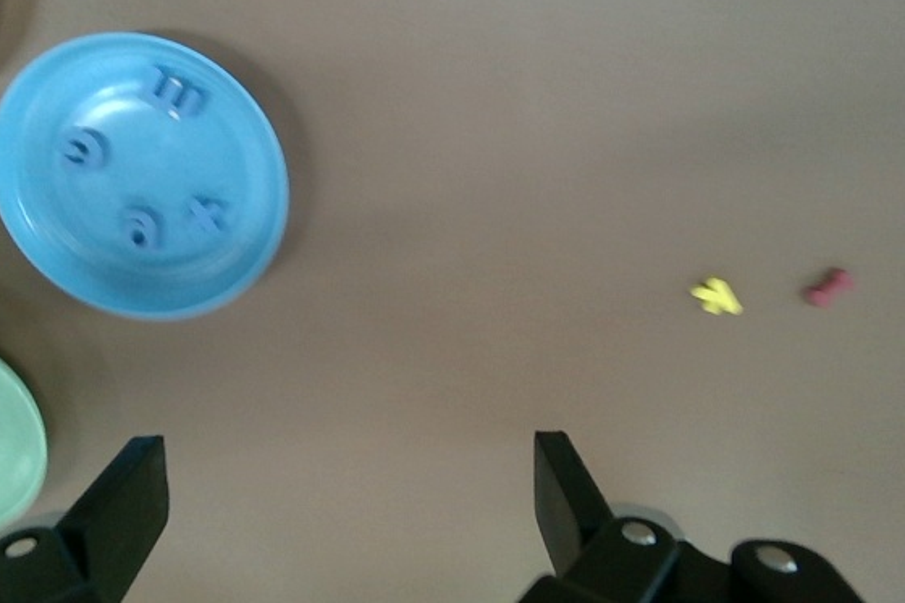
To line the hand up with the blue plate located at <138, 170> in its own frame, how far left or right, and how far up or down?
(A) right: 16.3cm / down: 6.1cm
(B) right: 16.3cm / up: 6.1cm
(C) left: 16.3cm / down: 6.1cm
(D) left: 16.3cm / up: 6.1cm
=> D
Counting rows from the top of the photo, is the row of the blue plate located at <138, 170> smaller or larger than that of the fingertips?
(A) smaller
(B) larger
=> A
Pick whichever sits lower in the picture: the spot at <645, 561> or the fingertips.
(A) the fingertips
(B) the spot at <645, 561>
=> B
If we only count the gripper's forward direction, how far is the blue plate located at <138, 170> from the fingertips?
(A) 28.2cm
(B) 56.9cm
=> A
